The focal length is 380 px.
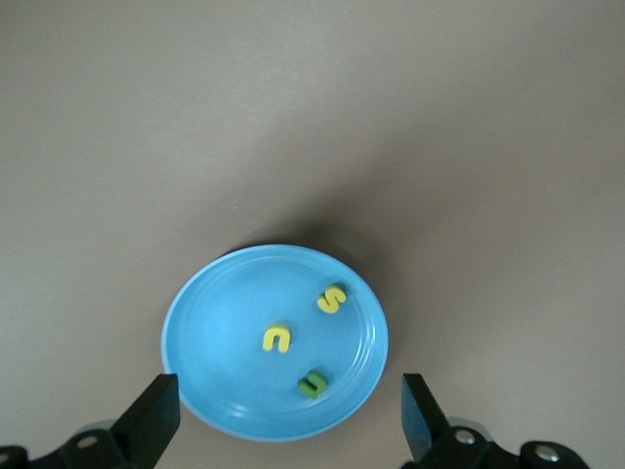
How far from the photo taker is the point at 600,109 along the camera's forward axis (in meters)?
0.32

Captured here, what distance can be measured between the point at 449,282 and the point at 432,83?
0.578ft

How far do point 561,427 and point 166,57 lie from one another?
529mm

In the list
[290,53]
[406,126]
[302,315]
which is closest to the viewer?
[290,53]

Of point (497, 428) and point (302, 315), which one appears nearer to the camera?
point (302, 315)

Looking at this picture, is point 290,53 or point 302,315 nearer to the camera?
point 290,53

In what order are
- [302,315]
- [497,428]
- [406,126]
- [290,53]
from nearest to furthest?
[290,53]
[406,126]
[302,315]
[497,428]

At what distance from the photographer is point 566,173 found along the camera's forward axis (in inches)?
13.09

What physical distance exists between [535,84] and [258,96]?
8.95 inches

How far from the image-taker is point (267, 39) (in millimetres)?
285

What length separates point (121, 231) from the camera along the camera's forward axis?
0.32m

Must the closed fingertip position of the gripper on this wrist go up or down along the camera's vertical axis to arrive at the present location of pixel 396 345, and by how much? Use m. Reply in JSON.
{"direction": "down", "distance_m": 0.041}

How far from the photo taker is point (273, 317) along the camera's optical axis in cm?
34.2

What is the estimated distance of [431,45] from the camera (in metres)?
0.29

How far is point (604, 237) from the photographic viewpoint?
353 millimetres

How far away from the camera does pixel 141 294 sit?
333 millimetres

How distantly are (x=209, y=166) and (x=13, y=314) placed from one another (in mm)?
219

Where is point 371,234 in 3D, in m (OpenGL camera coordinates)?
(0.049, 0.004, -0.334)

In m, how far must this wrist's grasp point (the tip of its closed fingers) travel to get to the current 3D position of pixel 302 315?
0.18

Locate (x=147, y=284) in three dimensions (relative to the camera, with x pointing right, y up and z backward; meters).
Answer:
(-0.147, -0.040, -0.331)

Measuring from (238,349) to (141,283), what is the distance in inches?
4.12

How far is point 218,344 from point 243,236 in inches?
4.09

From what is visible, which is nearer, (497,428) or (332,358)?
(332,358)

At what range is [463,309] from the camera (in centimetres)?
36.2

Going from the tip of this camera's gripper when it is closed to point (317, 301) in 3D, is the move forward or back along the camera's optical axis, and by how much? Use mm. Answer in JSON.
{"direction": "forward", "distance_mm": 171}

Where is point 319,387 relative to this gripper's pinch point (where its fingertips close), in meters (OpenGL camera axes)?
(0.014, -0.079, -0.194)

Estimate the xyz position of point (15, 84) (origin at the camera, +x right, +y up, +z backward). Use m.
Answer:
(-0.224, 0.115, -0.280)
